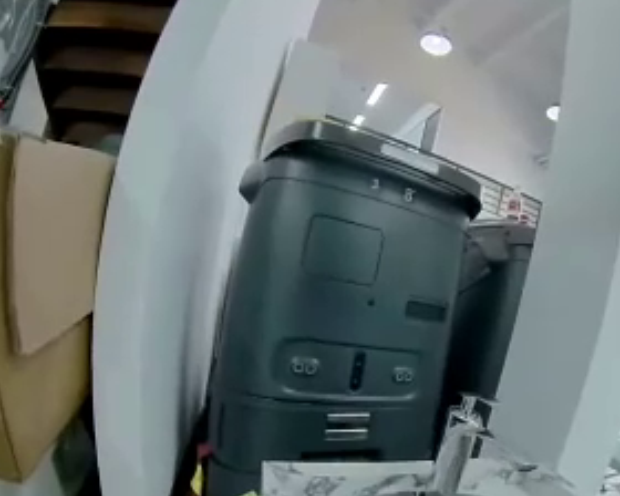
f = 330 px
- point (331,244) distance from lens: 27.2 inches.
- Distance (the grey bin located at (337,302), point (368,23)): 200.9 inches.
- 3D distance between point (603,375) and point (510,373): 9.1 inches.
